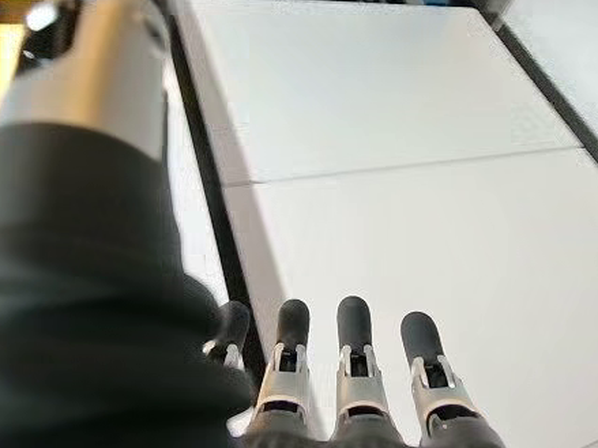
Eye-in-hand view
> Which of point x=403, y=37 and point x=382, y=188 is the camera farther from?
point x=403, y=37
> Which of point x=593, y=158 and point x=531, y=369 is the camera farther from?
point x=593, y=158
> Which of point x=407, y=123 and point x=233, y=202 is the camera farther from?
point x=407, y=123
